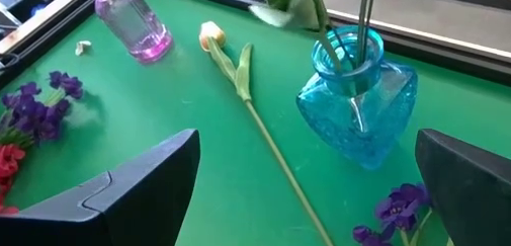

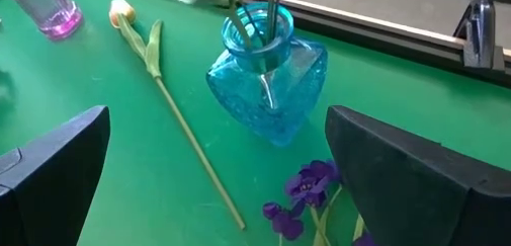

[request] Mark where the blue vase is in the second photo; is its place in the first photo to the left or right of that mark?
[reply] Right
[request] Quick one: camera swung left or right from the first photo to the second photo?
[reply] Right
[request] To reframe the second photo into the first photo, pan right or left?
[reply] Left
